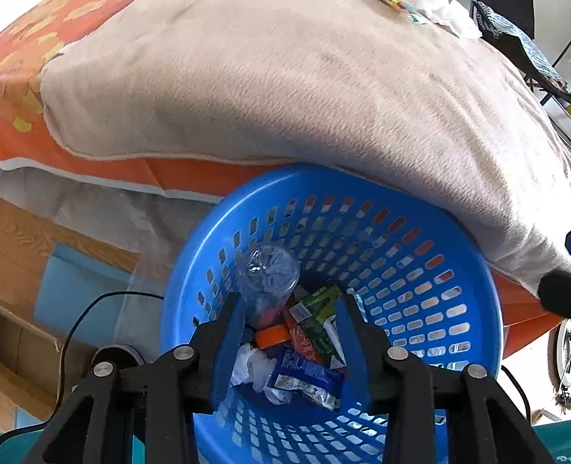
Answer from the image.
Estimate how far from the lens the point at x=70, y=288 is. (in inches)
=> 13.5 inches
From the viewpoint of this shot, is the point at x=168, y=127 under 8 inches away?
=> Yes
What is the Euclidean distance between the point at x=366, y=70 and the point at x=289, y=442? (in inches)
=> 12.6 inches
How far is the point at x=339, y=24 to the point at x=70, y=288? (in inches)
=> 20.2 inches
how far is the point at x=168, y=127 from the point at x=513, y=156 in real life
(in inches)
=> 11.0 inches
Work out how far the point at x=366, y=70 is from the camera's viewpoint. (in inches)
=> 6.6 inches
